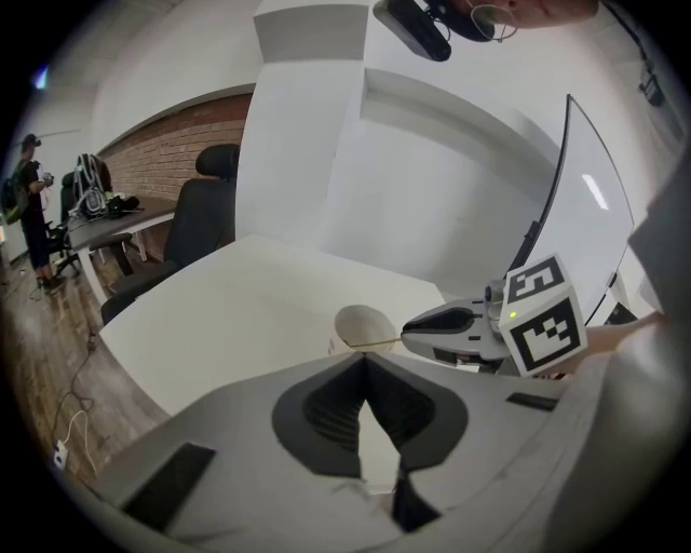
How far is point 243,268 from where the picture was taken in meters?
0.394

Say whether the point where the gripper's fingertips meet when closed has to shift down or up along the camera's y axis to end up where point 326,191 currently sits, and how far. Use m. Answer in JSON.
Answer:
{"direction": "up", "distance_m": 0.328}

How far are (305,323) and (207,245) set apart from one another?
660mm

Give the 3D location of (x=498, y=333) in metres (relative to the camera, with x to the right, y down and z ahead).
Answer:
(0.141, 0.056, 0.118)

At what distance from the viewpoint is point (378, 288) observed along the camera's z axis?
490 mm

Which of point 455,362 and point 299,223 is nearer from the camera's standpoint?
point 455,362

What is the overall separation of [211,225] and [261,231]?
291 mm

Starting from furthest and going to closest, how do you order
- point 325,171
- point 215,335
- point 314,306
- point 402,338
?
1. point 325,171
2. point 314,306
3. point 215,335
4. point 402,338

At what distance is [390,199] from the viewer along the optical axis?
2.128 feet

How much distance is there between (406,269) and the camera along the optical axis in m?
0.784

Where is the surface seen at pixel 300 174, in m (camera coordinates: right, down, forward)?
(-0.167, -0.337, 0.487)

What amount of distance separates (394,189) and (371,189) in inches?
3.76

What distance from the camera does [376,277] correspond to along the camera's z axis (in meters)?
0.548

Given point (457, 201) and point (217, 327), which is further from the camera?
point (457, 201)

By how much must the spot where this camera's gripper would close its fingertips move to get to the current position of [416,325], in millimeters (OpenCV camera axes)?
(79, 14, 91)

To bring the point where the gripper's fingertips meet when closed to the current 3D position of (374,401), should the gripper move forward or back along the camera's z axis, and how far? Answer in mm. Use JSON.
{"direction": "back", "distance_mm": 27}

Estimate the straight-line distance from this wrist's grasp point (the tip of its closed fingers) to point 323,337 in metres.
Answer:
0.205

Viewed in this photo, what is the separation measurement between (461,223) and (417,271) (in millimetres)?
313

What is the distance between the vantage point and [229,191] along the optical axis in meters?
0.629

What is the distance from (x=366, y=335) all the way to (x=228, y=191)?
87.4cm

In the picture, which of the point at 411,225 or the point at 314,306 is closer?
the point at 314,306

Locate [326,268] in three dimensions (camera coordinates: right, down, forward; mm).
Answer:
(-75, -19, 513)

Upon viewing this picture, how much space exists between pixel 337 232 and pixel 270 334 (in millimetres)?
575

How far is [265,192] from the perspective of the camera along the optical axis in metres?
0.529

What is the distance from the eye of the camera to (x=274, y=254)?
0.500 metres

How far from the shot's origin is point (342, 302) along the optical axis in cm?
39.3

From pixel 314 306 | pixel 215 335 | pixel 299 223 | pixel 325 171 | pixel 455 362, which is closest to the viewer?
pixel 455 362
